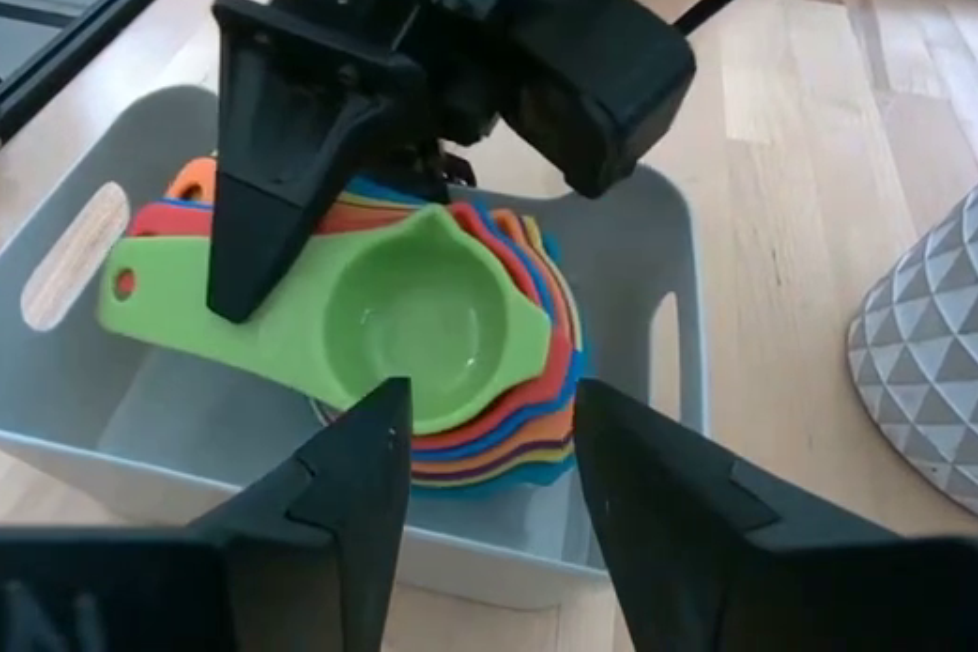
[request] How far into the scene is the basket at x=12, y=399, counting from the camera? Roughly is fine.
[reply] 7 inches
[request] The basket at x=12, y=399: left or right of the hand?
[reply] left
